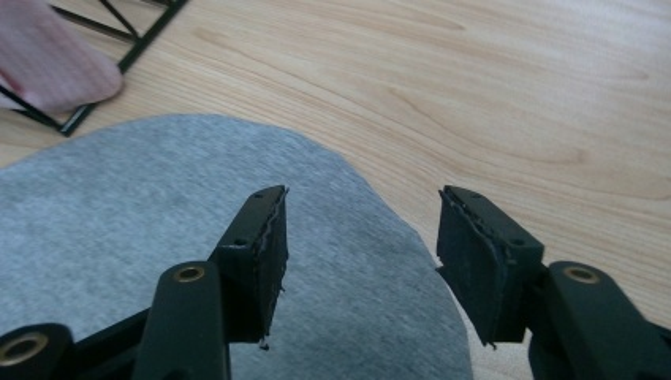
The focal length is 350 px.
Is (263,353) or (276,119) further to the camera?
(276,119)

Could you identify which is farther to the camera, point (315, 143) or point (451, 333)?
point (315, 143)

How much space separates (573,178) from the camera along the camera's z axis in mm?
157

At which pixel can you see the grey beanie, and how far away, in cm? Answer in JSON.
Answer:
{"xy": [159, 206], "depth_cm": 14.9}

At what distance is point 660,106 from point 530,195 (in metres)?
0.089

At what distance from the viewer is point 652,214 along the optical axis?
0.490 ft

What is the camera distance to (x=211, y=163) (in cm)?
15.7

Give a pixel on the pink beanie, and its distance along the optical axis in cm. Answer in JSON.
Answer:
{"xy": [48, 64], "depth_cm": 15.2}

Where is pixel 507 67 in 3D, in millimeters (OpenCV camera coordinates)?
(92, -65, 182)

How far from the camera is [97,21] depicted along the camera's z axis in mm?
199

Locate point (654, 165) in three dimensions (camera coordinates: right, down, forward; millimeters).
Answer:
(148, -11, 159)

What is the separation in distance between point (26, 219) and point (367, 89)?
16.7 centimetres

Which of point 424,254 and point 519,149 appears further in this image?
point 519,149

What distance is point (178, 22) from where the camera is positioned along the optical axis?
198 mm

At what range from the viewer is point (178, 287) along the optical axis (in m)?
0.064

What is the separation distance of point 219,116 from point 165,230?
59 mm

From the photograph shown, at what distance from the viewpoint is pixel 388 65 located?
18.3cm

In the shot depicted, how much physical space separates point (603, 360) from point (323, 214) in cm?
10.8

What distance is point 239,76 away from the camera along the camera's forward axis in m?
0.182
